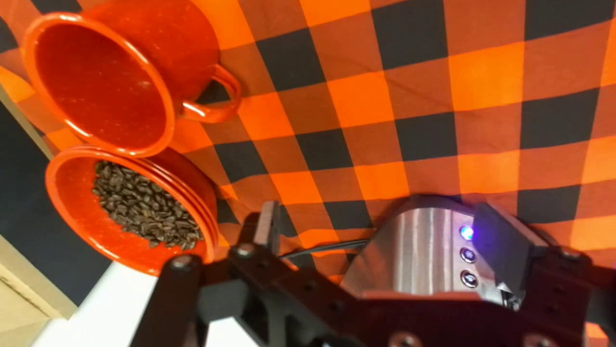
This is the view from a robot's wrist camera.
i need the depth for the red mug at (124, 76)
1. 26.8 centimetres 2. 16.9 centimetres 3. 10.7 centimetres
1. 26.8 centimetres
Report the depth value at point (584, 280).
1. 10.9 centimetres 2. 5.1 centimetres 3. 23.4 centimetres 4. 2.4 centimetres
1. 10.9 centimetres
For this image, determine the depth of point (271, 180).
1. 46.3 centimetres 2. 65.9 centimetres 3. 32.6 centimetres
3. 32.6 centimetres
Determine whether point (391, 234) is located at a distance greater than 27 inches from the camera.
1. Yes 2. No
2. No
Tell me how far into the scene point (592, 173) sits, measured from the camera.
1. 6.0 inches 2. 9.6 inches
2. 9.6 inches
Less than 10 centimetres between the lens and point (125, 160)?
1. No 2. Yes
1. No
